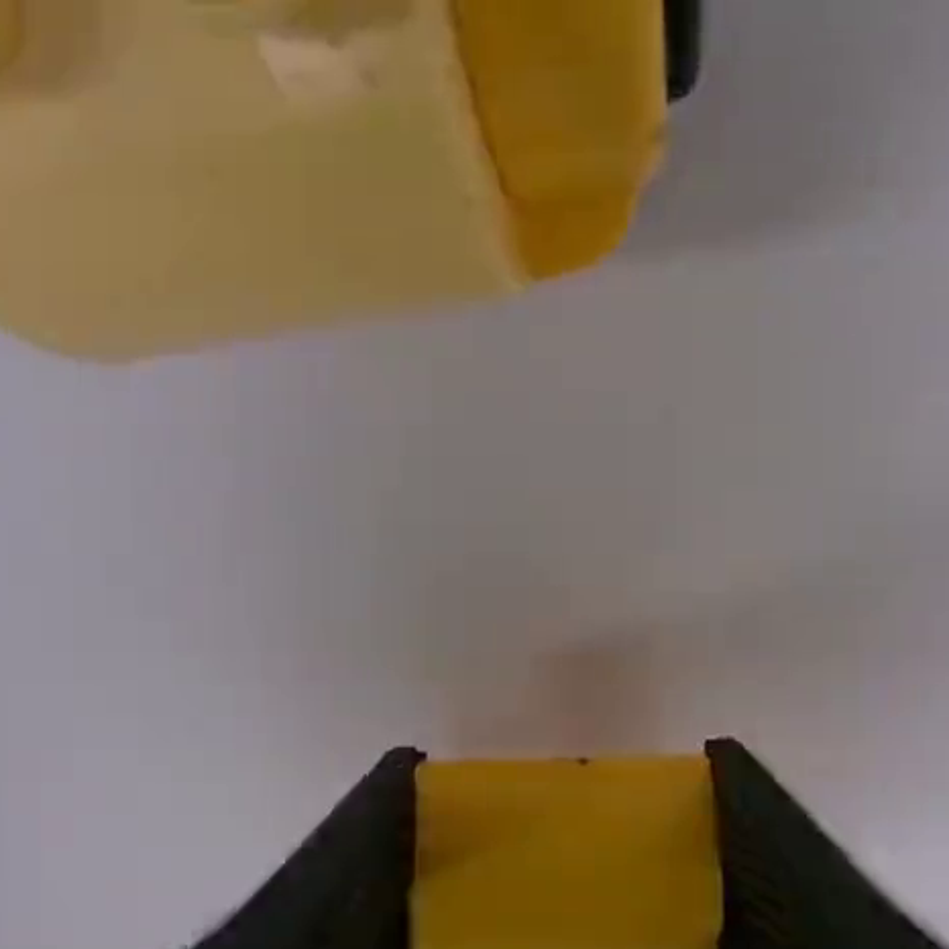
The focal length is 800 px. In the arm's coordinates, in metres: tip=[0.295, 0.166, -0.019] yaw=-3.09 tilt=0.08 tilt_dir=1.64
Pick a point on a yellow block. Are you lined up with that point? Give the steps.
Yellow block: at (567, 897)
Where the gripper would land: (570, 790)
Gap right in the picture ≈ -0.001 m
Gap up in the picture ≈ 0.005 m, ignoring height (the point only appears below the landing spot because of the viewpoint)
Picture right, in the arm's axes = (cos(yaw), sin(yaw)) = (cos(-3.09), sin(-3.09)) = (-0.999, -0.052)
Picture up, in the arm's axes = (-sin(yaw), cos(yaw)) = (0.052, -0.999)
Move = gap right × picture right + gap up × picture up = -0.001 × (-0.999, -0.052) + 0.005 × (0.052, -0.999) = (0.001, -0.005) m
Target = tip + move = (0.295, 0.166) + (0.001, -0.005) = (0.296, 0.161) m
Distance to move = √(0.001² + (-0.005)²) = 0.005 m
Lined up (within 0.02 m)? 0.005 < 0.02, so yes
